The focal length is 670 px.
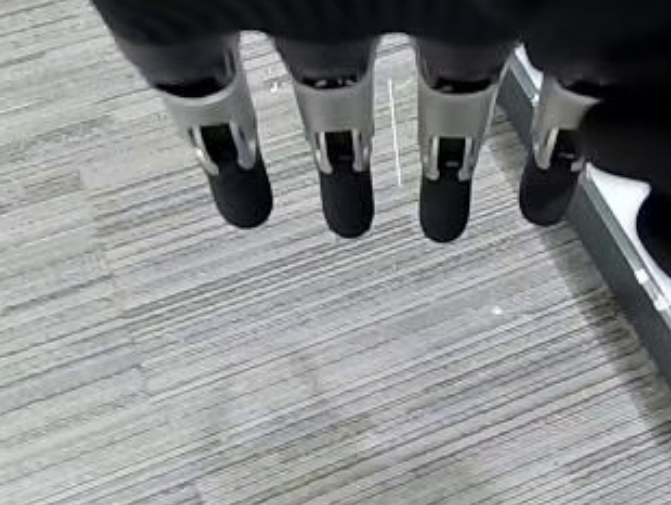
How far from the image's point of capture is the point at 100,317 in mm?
689

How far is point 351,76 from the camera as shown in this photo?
15.5 centimetres

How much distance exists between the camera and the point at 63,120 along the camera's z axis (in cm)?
83.8

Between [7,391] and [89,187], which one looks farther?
[89,187]

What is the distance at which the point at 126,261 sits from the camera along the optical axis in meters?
0.725

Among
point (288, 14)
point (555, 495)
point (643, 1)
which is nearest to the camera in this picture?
point (643, 1)

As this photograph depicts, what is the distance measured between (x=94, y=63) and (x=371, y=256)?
0.413 m

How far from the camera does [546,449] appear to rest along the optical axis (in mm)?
576

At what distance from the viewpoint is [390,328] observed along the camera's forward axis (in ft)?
2.161

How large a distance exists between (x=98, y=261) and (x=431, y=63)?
2.125ft

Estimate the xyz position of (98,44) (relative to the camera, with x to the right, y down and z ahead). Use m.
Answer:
(-0.269, -0.233, 0.903)

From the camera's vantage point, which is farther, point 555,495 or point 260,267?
point 260,267

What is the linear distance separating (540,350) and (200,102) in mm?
550

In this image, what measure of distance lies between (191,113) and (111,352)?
56.2 centimetres

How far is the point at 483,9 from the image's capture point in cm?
7.1

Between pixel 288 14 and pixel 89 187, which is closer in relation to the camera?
pixel 288 14

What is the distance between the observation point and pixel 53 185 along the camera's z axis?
78.7 cm

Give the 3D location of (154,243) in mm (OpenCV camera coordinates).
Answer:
(-180, -4, 735)

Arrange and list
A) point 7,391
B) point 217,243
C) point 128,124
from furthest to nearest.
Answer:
1. point 128,124
2. point 217,243
3. point 7,391

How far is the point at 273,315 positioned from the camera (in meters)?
0.677

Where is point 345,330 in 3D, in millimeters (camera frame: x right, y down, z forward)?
(9, 76, 661)

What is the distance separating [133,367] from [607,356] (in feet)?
1.485
